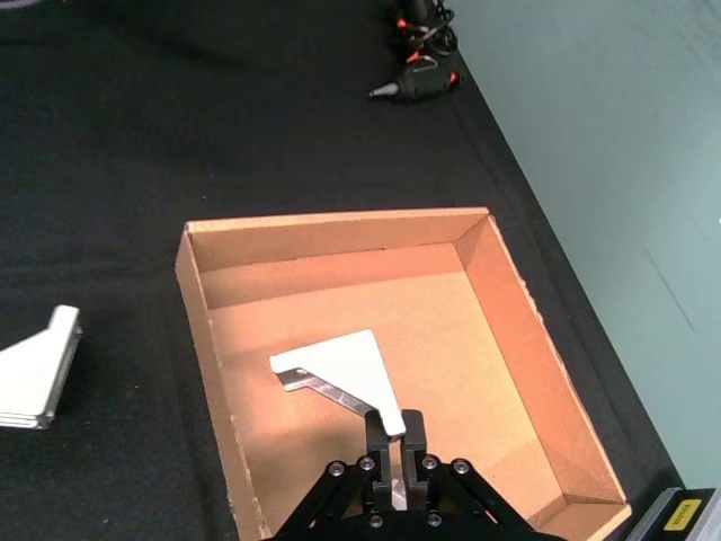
- the spot at pixel x=515, y=336 compared to the spot at pixel x=496, y=21, nearer: spot at pixel x=515, y=336
- the spot at pixel x=100, y=20 / the spot at pixel x=418, y=479 distance (mm): 310
- the spot at pixel x=85, y=318 or the spot at pixel x=418, y=479 farther away: spot at pixel x=85, y=318
- the spot at pixel x=100, y=20 observed depth (mm): 269
- the spot at pixel x=116, y=36 observed depth (mm): 269
- depth at the spot at pixel x=69, y=445 (mm): 173
